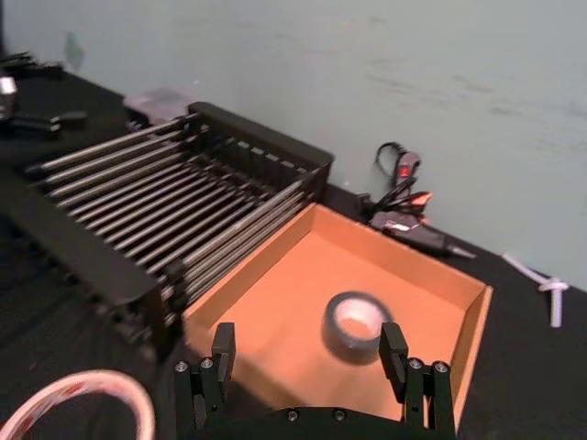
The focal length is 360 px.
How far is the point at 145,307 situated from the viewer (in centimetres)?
23.1

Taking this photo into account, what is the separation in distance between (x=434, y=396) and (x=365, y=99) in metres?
0.375

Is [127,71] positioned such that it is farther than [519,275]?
Yes

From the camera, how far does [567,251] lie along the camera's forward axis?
1.310 feet

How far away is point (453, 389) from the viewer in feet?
0.871

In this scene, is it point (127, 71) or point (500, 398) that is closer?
point (500, 398)

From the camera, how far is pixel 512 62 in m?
0.346

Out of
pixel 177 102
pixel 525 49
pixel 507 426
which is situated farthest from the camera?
pixel 177 102

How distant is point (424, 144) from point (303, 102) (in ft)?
0.571

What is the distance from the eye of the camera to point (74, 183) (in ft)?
1.232

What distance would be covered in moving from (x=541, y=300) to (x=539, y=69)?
0.239 meters

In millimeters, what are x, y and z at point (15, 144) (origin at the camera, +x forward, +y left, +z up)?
(510, 400, 116)

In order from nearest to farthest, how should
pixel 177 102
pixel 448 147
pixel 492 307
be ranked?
pixel 492 307
pixel 448 147
pixel 177 102

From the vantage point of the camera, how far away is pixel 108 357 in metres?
0.278

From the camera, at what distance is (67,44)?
74.3 cm

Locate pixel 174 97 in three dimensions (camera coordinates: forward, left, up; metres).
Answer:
(0.590, 0.199, 0.210)

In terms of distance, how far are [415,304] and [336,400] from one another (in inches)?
5.39

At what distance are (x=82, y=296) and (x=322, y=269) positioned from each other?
0.228m

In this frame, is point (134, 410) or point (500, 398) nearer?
point (134, 410)

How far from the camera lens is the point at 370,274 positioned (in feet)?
1.275

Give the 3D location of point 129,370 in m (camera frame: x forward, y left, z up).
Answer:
(0.272, 0.126, -0.111)

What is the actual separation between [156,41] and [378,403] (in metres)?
0.626

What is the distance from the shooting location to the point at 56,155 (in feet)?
1.646
